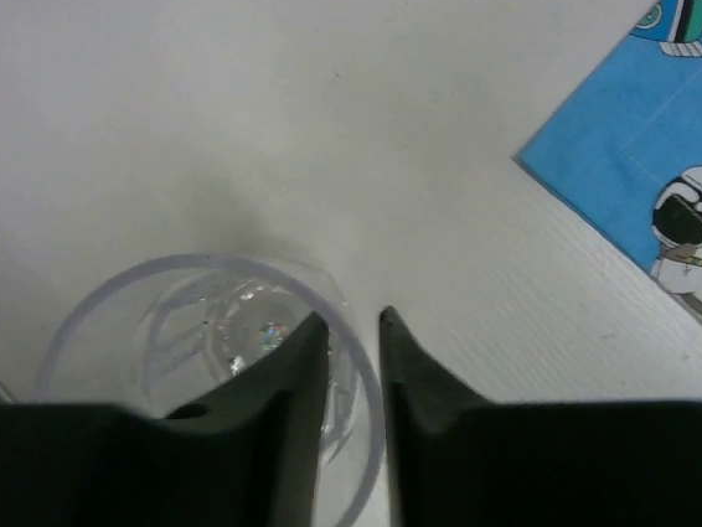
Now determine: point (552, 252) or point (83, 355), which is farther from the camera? point (83, 355)
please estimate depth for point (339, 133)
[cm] 19.7 cm
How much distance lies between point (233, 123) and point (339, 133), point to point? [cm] 4.5 cm
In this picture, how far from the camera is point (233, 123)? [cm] 20.4 cm
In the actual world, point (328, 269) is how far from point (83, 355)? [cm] 11.7 cm
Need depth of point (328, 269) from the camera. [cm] 20.1 cm
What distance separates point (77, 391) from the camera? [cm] 22.2 cm
